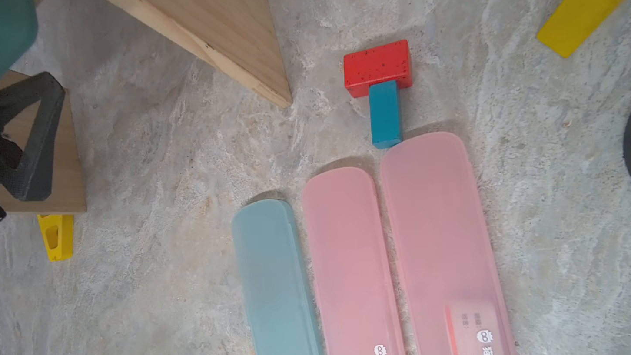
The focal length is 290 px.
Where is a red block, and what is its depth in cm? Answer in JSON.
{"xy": [375, 65], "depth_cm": 26.1}
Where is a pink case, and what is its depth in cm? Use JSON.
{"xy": [352, 275], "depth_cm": 29.4}
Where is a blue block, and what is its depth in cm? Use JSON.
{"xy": [386, 136], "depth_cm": 26.3}
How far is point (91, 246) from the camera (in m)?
0.460
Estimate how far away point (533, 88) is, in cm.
24.0
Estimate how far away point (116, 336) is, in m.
0.435
